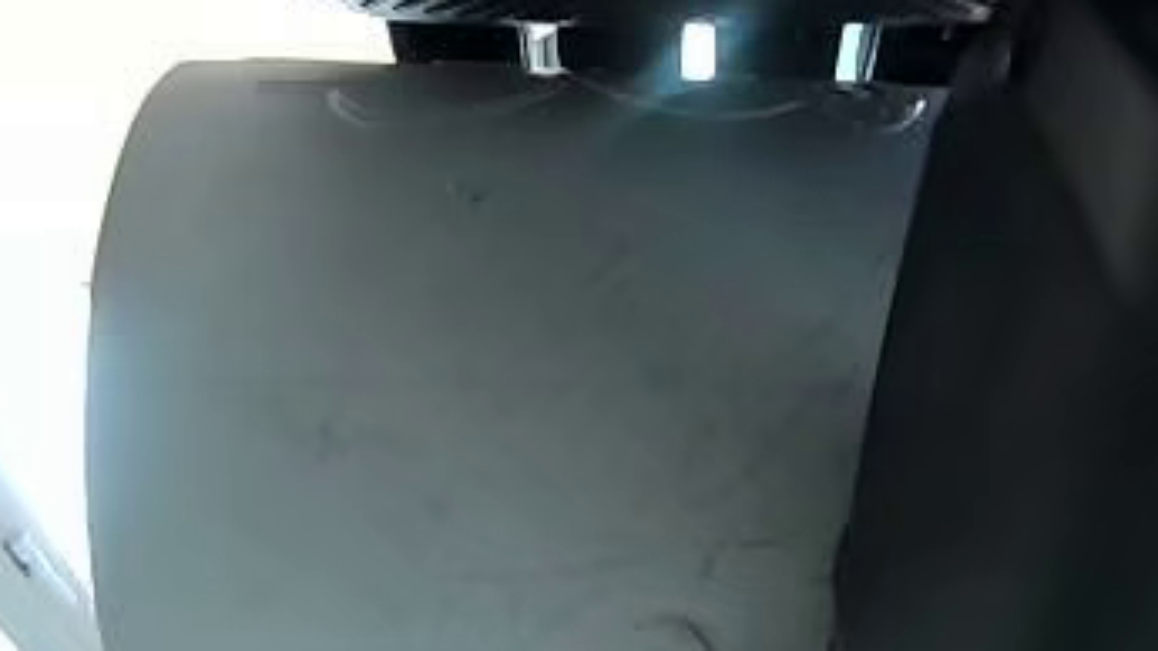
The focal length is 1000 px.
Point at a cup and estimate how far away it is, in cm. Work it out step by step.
Pixel: (505, 394)
Edges: (88, 387), (859, 440)
Apparent size = sqrt((859 - 88)^2 + (440 - 387)^2) = 773 px
Physical size ≈ 5.7 cm
Distance from the camera = focal length * physical size / apparent size = 1000 * 5.7 / 773 = 7.4 cm
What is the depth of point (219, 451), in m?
0.07
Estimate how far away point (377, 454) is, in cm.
7.3
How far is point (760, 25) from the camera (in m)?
0.09
